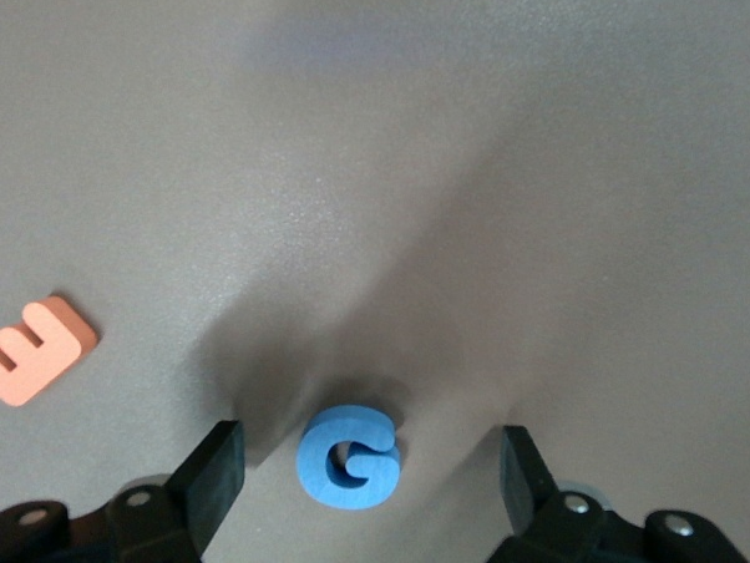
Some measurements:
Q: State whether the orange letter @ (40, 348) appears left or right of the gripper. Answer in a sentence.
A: To center on the orange letter @ (40, 348), the arm must translate left.
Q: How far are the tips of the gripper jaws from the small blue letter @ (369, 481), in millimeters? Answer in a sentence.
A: The small blue letter @ (369, 481) lies roughly 18 mm from the fingertips.
